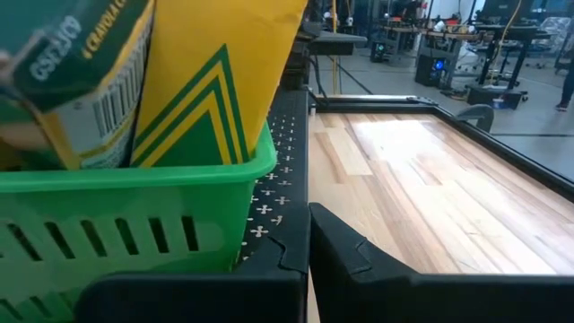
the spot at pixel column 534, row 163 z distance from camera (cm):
46.4
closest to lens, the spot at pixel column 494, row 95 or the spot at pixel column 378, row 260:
spot at pixel column 378, row 260
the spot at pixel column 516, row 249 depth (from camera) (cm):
31.2
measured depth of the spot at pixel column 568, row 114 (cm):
347.7
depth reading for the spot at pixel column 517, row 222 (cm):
35.3
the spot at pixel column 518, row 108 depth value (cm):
370.2
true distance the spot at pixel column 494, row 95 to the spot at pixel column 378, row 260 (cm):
458.4
